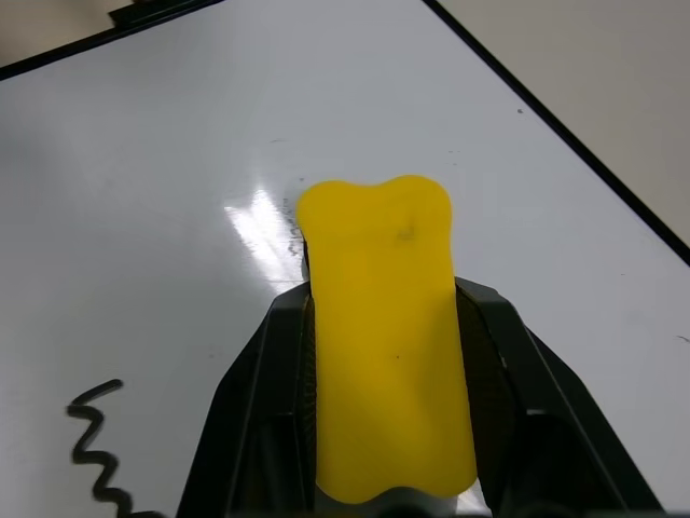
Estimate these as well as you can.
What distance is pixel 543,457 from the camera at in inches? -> 2.5in
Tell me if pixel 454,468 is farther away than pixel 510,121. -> no
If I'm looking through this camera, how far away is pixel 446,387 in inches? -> 3.2in
